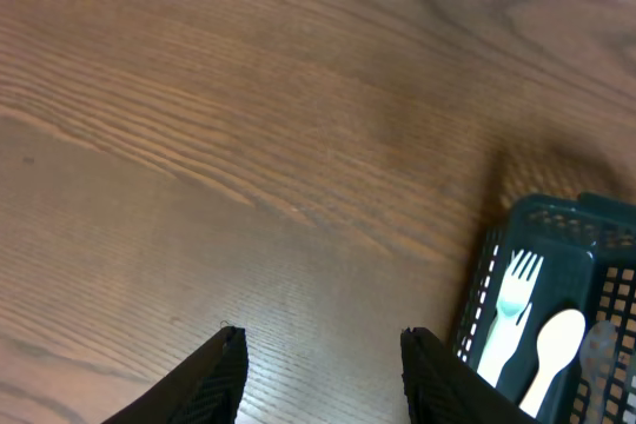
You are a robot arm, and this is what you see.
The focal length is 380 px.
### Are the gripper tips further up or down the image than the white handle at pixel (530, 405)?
Up

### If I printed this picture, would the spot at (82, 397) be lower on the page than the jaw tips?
Yes

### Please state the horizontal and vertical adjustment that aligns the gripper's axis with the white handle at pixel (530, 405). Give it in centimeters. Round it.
Right 18 cm; down 22 cm

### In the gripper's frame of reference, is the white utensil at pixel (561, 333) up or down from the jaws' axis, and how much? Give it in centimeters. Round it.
Down 16 cm

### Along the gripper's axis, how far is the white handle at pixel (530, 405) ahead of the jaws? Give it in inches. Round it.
About 6 in

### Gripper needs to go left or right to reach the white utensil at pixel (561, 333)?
Right

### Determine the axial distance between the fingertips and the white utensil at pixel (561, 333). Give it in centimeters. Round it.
About 17 cm

